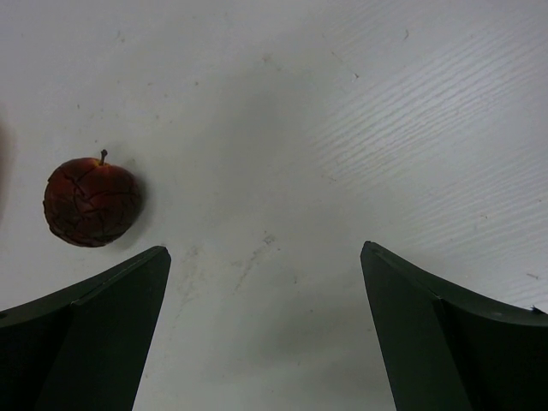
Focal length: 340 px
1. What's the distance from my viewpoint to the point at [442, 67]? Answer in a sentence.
The camera's distance to the point at [442, 67] comes out to 20.0 cm.
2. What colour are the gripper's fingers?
The gripper's fingers are black.
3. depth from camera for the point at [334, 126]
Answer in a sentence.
The depth at the point at [334, 126] is 22.5 cm.
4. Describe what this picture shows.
A wrinkled, dark red round fruit with a short stem sits on a pale, marked surface, with two dark gripper fingers at the bottom of the view.
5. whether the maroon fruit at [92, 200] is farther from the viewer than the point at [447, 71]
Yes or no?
yes
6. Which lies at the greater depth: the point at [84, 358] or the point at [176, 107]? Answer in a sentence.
Given the point at [84, 358] and the point at [176, 107], the farther one from the lens is the point at [176, 107].
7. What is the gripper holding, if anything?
The gripper isn't holding anything.
